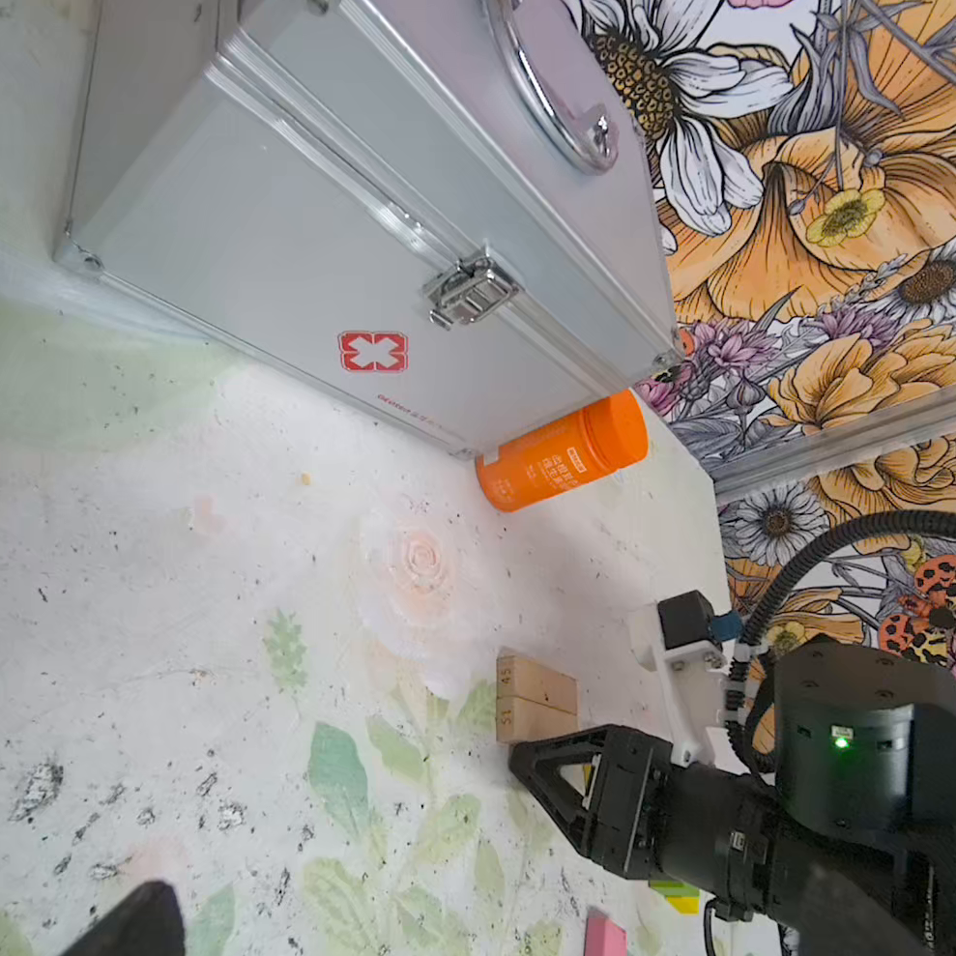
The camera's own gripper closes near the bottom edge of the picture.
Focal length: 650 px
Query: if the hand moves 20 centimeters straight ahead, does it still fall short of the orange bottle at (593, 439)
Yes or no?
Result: yes
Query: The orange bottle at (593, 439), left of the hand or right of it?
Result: right
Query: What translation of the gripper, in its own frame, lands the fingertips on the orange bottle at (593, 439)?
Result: right by 6.5 centimeters, down by 3.8 centimeters, forward by 33.1 centimeters
